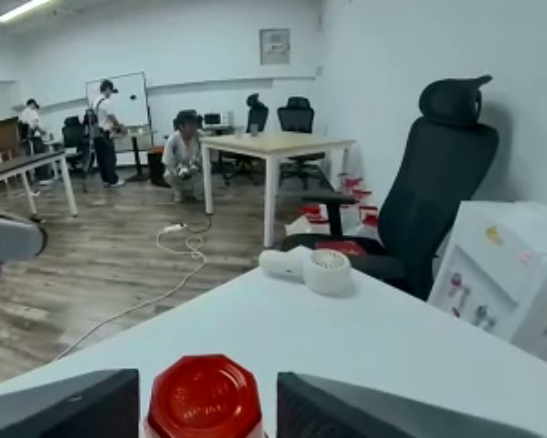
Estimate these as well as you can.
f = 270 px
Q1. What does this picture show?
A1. It shows a room with tables, black office chairs and a few people, seen over a white tabletop with a red-topped object between dark gripper fingers.

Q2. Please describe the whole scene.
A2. In the foreground, a red-topped object sits between two dark gripper fingers, with a small white handheld fan lying on a white table beyond it. Behind the table are a black office chair, a light wood-topped table and a wood-look floor with a white cable running across it. Three people are at the back left of the white-walled room, two standing and one crouching.

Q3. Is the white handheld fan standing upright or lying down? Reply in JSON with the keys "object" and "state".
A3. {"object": "white handheld fan", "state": "lying down"}

Q4. What's the z-distance of the spot at pixel (81, 62) from the camera?
A4. 3.90 meters

Q5. Depth reading at the point at (210, 437)?
A5. 0.08 meters

